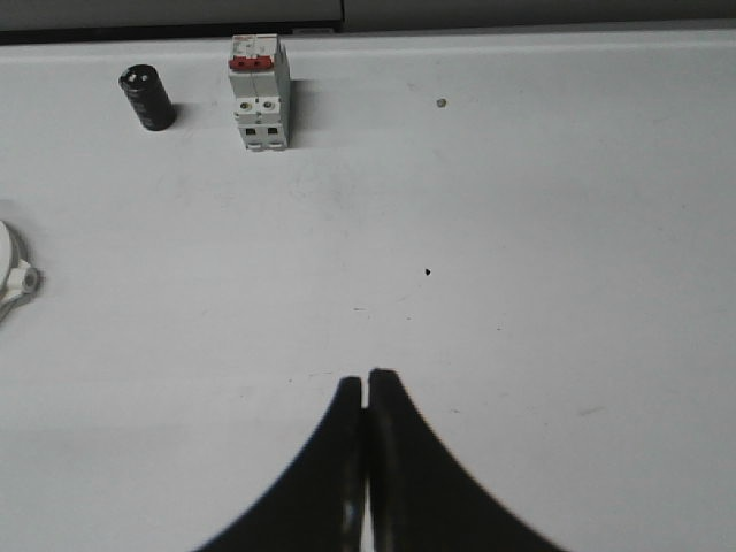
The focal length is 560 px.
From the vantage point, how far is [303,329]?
391 mm

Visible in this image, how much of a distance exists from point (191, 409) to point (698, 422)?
317 millimetres

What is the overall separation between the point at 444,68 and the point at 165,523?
1.377 ft

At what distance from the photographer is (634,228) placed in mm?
424

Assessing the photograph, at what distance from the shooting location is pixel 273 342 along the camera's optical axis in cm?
38.7

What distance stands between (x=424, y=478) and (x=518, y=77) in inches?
19.24

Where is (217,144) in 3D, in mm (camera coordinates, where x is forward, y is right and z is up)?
(478, -123, 99)

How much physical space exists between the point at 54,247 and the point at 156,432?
0.569 ft

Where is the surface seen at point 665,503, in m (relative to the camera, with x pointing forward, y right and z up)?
(0.329, 0.173, -0.139)

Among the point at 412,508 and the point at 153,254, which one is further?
the point at 153,254

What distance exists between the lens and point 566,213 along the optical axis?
43.3 centimetres

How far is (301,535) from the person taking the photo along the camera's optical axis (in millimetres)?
63

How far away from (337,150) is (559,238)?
190 mm

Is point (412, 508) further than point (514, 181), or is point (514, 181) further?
point (514, 181)

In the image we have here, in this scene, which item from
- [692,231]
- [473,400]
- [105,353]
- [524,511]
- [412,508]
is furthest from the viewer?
[692,231]

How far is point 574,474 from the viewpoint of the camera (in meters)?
0.338

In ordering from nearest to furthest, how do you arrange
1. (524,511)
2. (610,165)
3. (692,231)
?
(524,511)
(692,231)
(610,165)

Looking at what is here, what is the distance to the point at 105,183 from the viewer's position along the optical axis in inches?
18.18

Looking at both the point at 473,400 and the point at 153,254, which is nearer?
the point at 473,400

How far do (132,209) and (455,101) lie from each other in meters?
0.284

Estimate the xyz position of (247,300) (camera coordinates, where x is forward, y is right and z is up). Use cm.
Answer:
(40.3, -8.3, -2.7)

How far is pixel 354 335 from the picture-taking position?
0.387 meters

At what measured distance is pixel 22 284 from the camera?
0.399 metres
